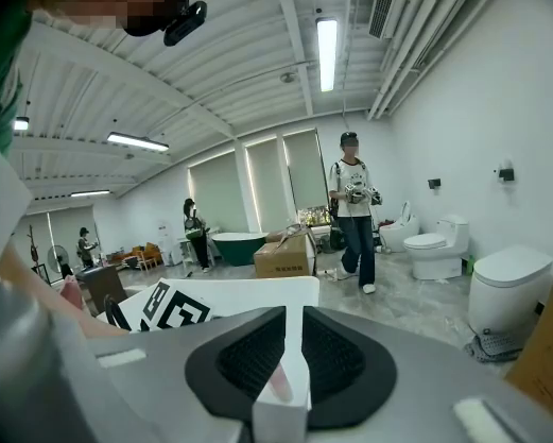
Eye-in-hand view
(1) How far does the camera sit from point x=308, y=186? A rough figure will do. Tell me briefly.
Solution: Close to 11 feet.
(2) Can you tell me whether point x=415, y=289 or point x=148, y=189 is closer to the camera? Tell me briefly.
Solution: The closer one is point x=415, y=289.
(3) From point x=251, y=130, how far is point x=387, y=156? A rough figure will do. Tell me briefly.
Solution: It's about 9 feet.
